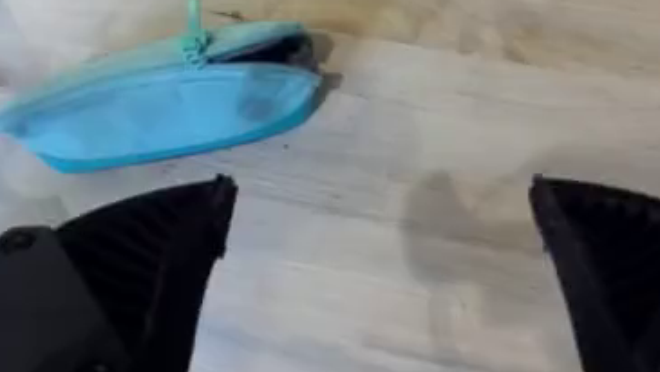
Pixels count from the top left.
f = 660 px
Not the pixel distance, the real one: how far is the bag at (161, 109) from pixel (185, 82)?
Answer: 36mm.
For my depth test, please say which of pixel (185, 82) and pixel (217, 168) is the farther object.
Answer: Pixel (217, 168).
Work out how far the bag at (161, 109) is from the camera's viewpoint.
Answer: 450mm.
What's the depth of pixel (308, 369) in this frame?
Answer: 507mm.
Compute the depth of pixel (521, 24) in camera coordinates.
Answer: 475mm.
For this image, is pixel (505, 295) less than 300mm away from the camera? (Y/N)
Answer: N.
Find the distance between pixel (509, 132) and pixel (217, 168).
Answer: 224mm.
